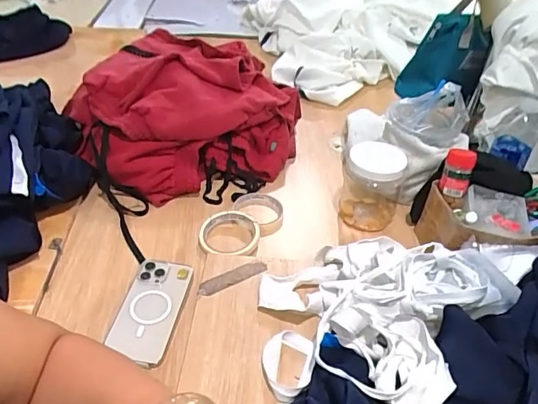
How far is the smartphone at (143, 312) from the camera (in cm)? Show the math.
Opposite edges: (174, 263), (129, 358)
True size across the line of sight ~ 14.2 cm
Apparent size = sqrt((174 - 129)**2 + (358 - 263)**2) = 105 px
Focal length ~ 470 px
Distance from the camera = focal length * true size / apparent size = 470 * 14.2 / 105 = 63.6 cm
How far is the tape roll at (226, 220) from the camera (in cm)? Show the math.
Opposite edges: (198, 232), (260, 232)
True size across the line of sight ~ 9.7 cm
Apparent size = 260 - 198 = 62 px
Distance from the camera = focal length * true size / apparent size = 470 * 9.7 / 62 = 73.5 cm
